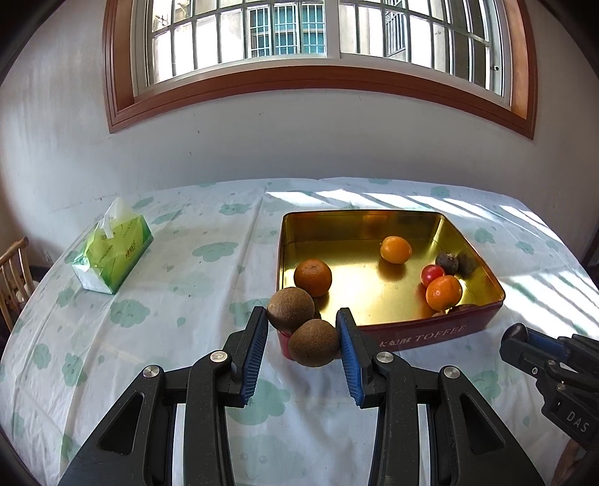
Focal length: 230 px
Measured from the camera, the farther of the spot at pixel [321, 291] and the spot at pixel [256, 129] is the spot at pixel [256, 129].
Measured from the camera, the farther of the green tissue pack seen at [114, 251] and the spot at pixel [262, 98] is the spot at pixel [262, 98].
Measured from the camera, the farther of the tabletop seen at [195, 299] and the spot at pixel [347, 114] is the spot at pixel [347, 114].
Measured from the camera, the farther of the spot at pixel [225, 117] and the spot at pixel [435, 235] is the spot at pixel [225, 117].
